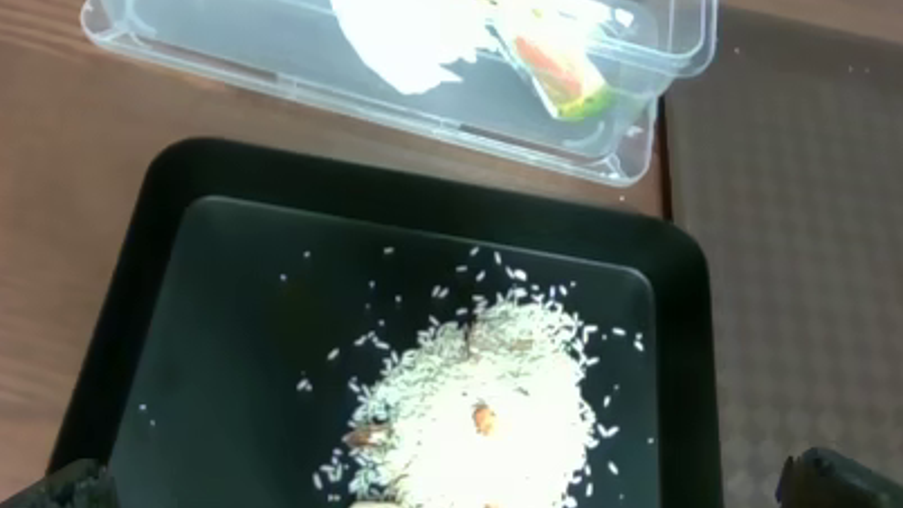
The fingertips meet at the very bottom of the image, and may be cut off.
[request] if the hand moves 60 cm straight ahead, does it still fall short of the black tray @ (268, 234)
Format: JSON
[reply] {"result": false}
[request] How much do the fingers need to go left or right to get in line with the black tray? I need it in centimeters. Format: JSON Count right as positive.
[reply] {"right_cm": -8.9}
